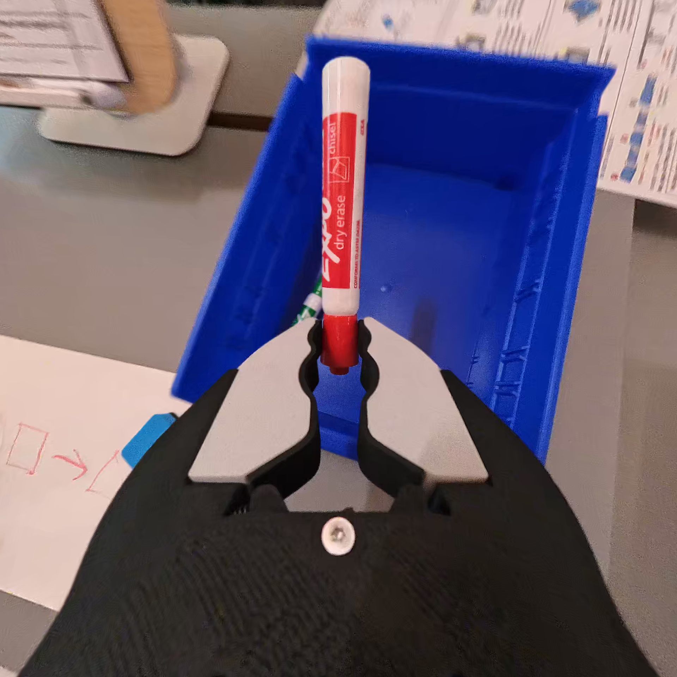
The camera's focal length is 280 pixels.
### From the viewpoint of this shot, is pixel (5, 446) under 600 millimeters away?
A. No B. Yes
B.

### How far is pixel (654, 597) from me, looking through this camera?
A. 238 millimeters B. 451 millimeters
A.

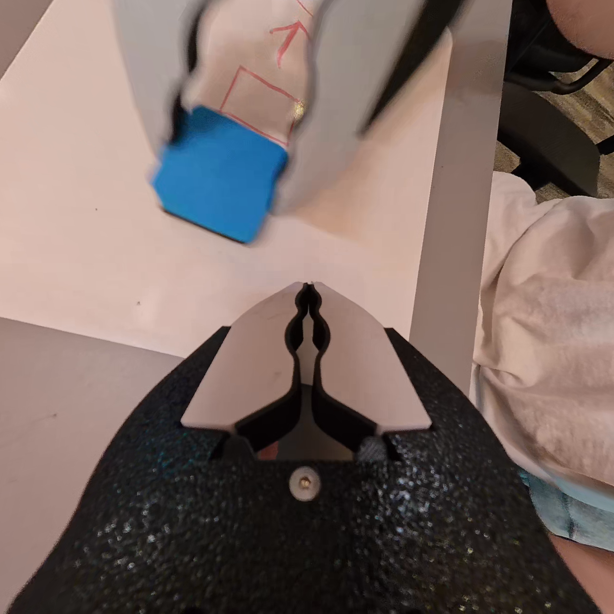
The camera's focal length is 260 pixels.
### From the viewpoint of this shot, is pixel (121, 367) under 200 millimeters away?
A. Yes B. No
A.

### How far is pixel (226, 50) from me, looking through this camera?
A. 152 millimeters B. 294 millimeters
A.

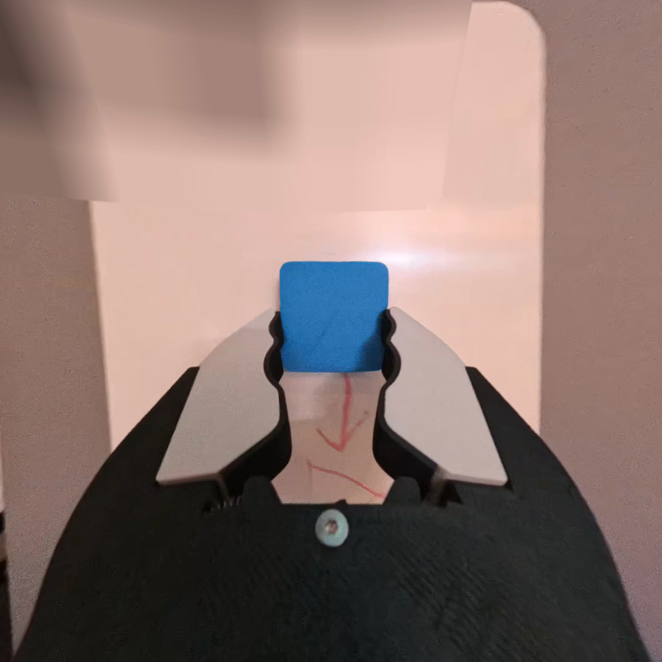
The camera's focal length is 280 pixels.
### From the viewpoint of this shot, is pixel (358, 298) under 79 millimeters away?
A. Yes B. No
B.

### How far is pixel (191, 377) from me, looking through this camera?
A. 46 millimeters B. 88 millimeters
B.

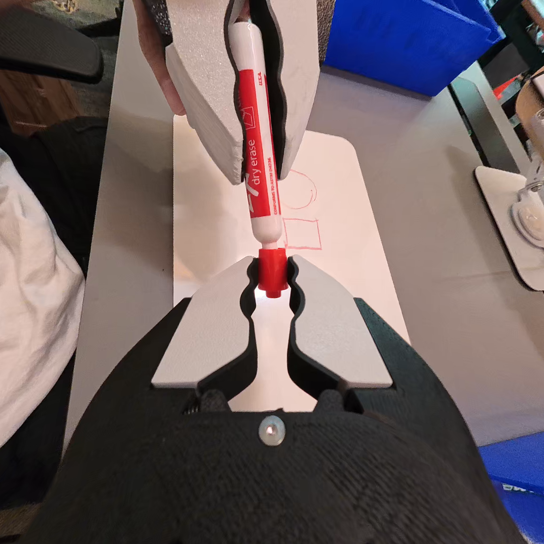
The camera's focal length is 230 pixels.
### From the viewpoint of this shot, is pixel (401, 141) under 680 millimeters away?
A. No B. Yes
B.

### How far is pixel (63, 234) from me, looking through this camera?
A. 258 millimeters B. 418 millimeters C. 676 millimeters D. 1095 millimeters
A.

